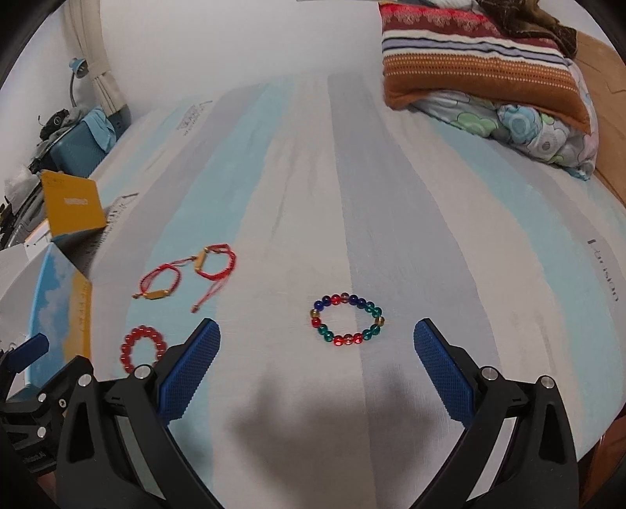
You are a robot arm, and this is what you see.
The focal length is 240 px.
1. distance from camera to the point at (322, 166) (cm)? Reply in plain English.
Maybe 42.3 cm.
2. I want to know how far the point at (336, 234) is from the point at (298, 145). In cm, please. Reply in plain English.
Around 29.0 cm, point to point.
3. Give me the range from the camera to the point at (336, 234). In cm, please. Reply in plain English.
I'd say 30.5 cm.
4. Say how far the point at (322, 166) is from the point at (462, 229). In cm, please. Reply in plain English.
Best guess: 26.5 cm.
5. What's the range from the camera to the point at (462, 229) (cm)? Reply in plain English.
That's 29.6 cm.
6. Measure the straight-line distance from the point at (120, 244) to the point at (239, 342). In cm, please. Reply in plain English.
The distance is about 32.9 cm.
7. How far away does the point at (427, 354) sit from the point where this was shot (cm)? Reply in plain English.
Estimated at 9.5 cm.
